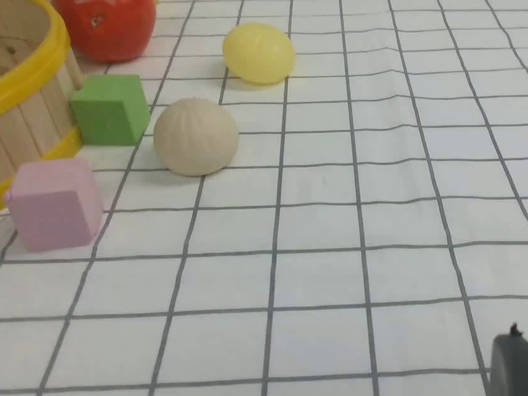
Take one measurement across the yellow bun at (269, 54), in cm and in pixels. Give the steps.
Physical size: about 5.5 cm
Edges: (222, 54), (296, 54)
Apparent size = 296 - 222 = 74 px
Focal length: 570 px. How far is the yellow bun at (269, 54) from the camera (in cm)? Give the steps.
Depth = focal length * physical size / apparent size = 570 * 5.5 / 74 = 42.4 cm
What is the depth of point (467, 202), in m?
0.339
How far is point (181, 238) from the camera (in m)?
0.318
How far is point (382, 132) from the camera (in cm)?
39.6
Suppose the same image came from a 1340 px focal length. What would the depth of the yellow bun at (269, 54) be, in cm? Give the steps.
Depth = focal length * physical size / apparent size = 1340 * 5.5 / 74 = 99.6 cm
